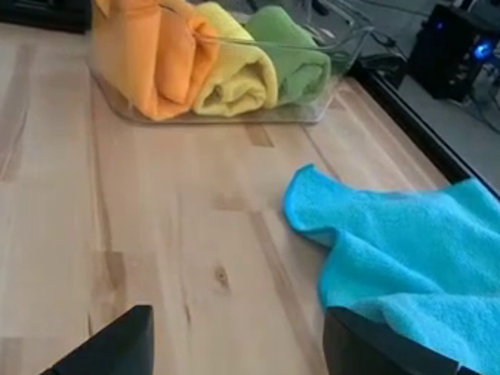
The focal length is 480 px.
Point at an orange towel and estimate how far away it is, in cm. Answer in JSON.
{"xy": [154, 39], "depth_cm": 38.0}
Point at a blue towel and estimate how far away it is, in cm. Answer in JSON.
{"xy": [437, 267], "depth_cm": 35.7}
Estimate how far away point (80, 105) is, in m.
0.428
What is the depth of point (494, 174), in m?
2.715
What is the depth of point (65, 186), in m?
0.340
